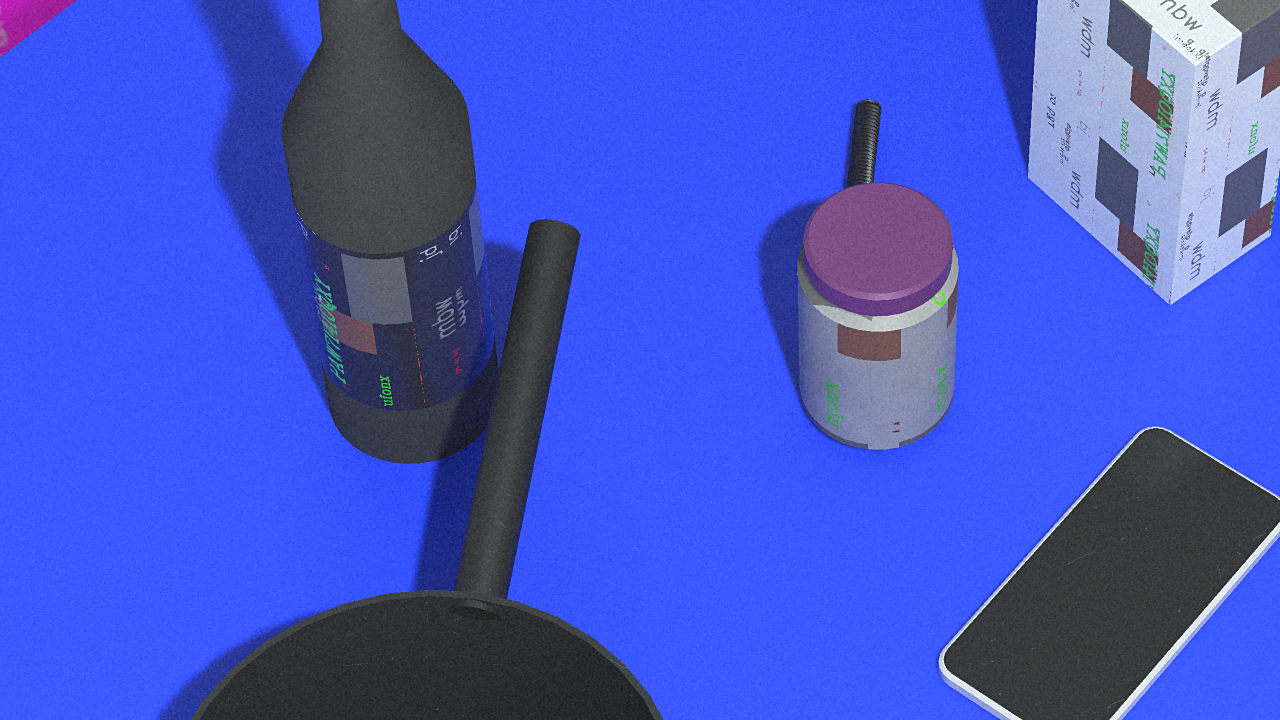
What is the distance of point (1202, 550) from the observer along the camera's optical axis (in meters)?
1.741

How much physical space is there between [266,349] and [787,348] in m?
0.231

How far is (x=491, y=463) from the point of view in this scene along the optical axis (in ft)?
5.384

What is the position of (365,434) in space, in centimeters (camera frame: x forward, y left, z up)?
(178.5, 11.9, -3.2)

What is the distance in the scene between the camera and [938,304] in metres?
1.717

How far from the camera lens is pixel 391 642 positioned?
5.378ft

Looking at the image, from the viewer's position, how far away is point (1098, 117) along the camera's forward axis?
1786mm

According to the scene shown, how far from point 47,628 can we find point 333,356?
168 mm

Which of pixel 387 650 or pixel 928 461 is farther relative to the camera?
pixel 928 461

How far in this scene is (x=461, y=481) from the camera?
70.37 inches

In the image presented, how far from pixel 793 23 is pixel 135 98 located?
0.309 metres

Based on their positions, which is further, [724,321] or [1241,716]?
[724,321]

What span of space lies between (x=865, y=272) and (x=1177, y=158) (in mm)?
150

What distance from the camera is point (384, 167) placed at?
1.637 m

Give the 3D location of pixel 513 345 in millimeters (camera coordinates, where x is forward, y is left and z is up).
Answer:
(1663, 51, 6)

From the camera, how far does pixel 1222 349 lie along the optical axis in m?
1.812
